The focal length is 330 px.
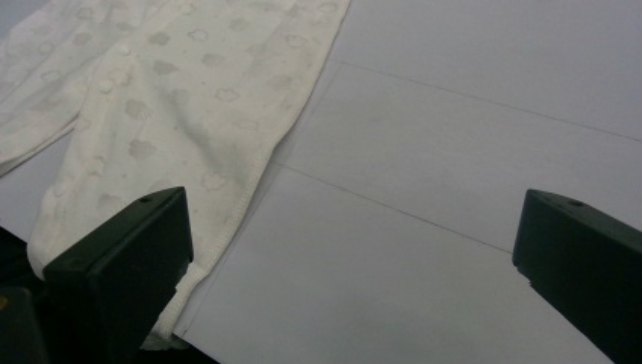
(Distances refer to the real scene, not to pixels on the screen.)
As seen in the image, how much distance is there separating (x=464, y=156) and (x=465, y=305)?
3.29 inches

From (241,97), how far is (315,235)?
4.42 inches

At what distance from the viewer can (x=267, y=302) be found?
0.169 metres

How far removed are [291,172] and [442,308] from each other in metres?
0.111

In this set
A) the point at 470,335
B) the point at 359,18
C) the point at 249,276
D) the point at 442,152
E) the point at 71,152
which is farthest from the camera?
the point at 359,18

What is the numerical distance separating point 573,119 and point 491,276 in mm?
114

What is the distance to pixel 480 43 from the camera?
231 mm

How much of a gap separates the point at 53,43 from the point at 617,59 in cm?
42.8

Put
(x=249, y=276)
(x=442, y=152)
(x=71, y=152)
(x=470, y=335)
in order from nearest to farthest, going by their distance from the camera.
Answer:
(x=470, y=335) < (x=249, y=276) < (x=442, y=152) < (x=71, y=152)

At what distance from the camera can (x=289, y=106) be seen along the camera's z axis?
0.220m

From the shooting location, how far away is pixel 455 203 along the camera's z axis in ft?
0.594

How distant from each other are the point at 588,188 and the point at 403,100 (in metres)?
0.114

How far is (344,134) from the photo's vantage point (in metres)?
0.210

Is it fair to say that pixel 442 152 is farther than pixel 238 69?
No

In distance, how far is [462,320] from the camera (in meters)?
0.155

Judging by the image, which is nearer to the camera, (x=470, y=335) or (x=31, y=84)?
(x=470, y=335)

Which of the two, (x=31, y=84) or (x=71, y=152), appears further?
(x=31, y=84)

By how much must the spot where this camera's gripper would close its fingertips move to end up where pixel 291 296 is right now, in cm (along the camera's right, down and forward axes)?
(-2.4, 5.3, 5.7)

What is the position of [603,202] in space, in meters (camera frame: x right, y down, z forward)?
(0.149, 0.011, 0.172)

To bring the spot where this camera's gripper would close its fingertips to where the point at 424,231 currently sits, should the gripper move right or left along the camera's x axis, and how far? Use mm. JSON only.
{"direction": "right", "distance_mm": 47}

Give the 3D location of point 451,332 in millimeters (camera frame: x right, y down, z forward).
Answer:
(62, 71, 153)

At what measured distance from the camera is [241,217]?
0.616 feet

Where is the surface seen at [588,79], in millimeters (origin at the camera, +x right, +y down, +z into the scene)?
(171, -65, 208)

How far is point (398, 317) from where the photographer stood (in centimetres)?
15.9

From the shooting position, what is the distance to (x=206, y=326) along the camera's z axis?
16.7 centimetres

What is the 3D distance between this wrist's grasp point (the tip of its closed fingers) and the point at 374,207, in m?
0.077

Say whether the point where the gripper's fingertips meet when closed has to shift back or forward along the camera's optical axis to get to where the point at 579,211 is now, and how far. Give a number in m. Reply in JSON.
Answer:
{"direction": "back", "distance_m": 0.040}
